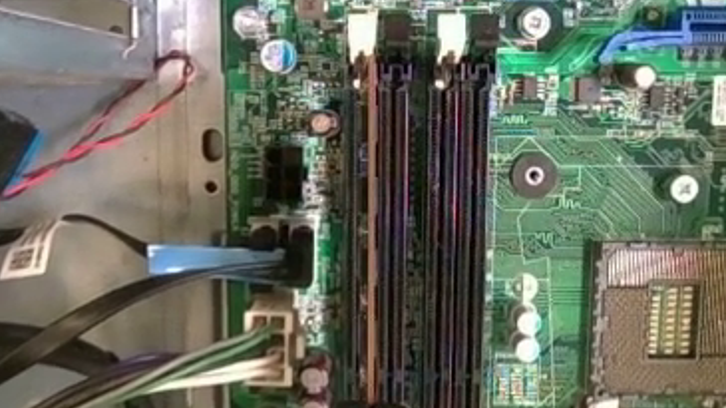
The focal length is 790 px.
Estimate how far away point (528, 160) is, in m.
0.20
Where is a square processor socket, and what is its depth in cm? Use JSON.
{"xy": [675, 305], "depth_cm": 20.8}
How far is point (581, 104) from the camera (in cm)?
20.2
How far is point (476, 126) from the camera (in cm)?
19.8
